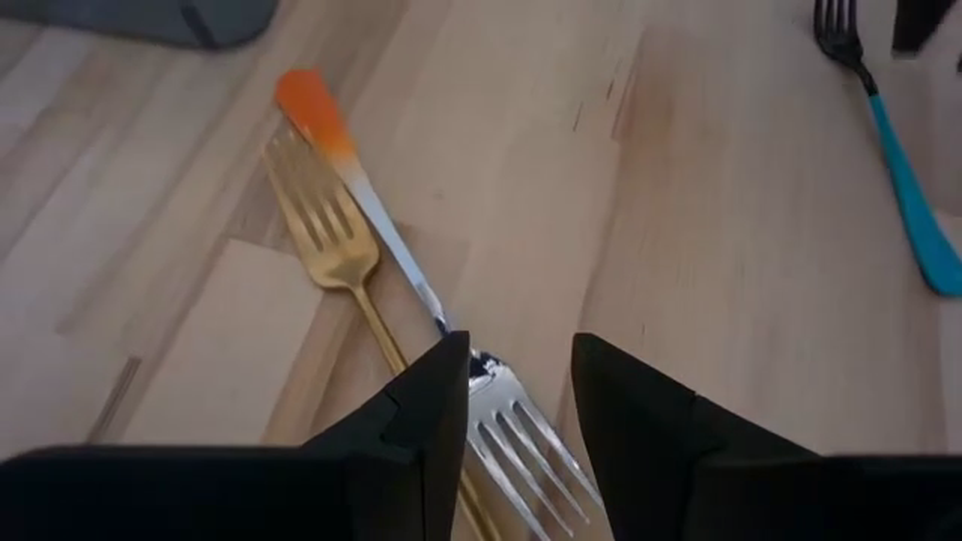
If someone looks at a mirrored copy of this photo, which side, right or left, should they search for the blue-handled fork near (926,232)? Left.
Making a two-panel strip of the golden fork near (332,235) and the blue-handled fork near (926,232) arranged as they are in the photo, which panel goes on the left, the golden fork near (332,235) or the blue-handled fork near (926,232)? The golden fork.
